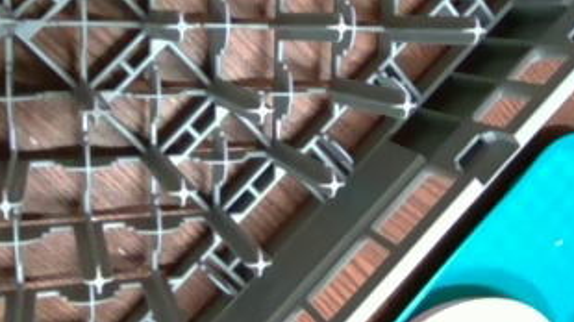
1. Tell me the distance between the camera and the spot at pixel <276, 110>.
That's 35.7 cm.
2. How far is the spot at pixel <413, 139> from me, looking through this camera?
That's 37.5 cm.
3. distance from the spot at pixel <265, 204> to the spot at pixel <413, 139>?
About 10.0 cm apart.
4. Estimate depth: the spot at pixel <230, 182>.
Roughly 36.1 cm.
